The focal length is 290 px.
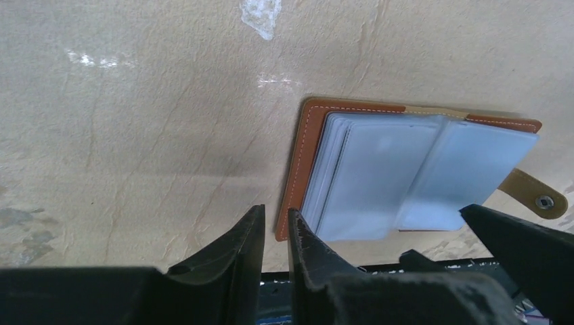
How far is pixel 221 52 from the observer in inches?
4.74

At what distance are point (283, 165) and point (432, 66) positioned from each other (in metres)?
0.10

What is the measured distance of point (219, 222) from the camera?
7.14 inches

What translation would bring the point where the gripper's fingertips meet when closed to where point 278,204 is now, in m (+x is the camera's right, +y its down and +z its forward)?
(0.000, 0.001, 0.037)

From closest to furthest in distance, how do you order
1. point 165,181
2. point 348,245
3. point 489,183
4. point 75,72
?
point 75,72 → point 165,181 → point 489,183 → point 348,245

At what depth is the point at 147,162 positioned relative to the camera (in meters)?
0.14

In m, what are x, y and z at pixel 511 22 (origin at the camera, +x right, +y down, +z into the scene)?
(0.112, -0.073, 0.146)

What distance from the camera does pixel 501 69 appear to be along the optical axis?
0.16m

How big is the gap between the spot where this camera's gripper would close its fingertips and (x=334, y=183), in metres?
0.04

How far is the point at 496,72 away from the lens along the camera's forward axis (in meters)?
0.16

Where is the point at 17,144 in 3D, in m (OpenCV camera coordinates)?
(-0.117, -0.009, 0.122)

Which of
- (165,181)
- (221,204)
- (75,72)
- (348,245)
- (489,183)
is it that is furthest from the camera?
(348,245)

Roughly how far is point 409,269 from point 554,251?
0.08m

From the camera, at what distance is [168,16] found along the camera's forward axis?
108 millimetres

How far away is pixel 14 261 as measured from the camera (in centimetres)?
16.0

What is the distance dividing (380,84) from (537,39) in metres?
0.09

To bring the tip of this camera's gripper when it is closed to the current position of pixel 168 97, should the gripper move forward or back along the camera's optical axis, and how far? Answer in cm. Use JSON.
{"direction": "back", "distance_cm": 2.2}

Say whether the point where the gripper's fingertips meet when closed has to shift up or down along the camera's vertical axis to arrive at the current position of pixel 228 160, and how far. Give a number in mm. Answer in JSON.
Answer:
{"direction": "up", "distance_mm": 27}

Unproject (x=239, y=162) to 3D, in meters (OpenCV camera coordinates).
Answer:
(-0.028, -0.002, 0.157)

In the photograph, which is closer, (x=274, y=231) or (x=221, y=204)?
(x=221, y=204)

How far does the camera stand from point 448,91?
0.536 feet

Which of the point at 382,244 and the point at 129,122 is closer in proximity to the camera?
the point at 129,122

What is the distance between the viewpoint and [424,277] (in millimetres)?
33

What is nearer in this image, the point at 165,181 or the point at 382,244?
the point at 165,181

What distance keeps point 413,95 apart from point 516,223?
0.314 ft

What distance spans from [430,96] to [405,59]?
1.23 inches

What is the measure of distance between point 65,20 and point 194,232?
0.12 meters
